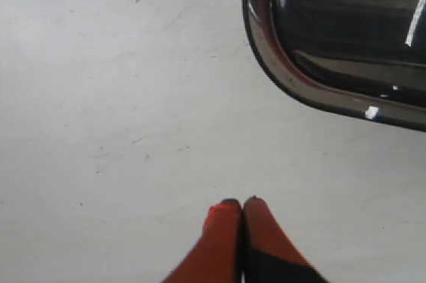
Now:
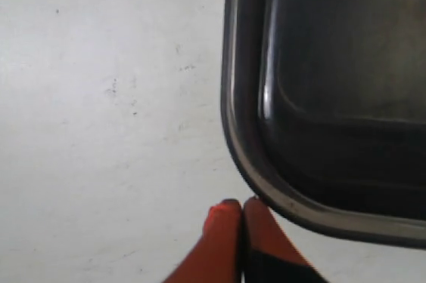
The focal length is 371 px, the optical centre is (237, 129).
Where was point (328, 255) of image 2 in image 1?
[319, 138]
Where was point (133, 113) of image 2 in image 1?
[136, 0]
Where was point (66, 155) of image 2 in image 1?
[75, 44]
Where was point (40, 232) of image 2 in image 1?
[55, 121]
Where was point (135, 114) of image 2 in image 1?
[137, 1]
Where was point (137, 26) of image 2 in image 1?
out of view
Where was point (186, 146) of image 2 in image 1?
[187, 34]
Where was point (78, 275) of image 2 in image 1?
[92, 162]
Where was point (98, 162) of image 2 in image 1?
[105, 51]
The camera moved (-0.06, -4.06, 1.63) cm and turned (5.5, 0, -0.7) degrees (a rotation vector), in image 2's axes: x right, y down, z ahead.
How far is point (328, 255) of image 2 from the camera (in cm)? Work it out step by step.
In image 1: (319, 138)
Lens distortion: small
With the camera's turn undone = (319, 138) rotated by (-5.5, 0, 0.7) degrees = (319, 175)
Disparity in y = 175 - 255 = -80 px
Pixels from centre = 175 - 129 = 46 px
Depth = (focal length * move down - pixels from centre * move ahead) / disparity = (371 * (-4.06) - 46 * 1.63) / (-80) = (-1506.26 - 74.98) / (-80) = -1581.24 / (-80) = 19.8 cm
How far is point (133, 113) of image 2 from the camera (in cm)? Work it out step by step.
In image 1: (136, 0)
Lens distortion: small
With the camera's turn undone = (136, 0) rotated by (-5.5, 0, 0.7) degrees = (140, 38)
Disparity in y = 38 - 113 = -75 px
Pixels from centre = 38 - 129 = -91 px
Depth = (focal length * move down - pixels from centre * move ahead) / disparity = (371 * (-4.06) - (-91) * 1.63) / (-75) = (-1506.26 - (-148.33)) / (-75) = -1357.93 / (-75) = 18.1 cm
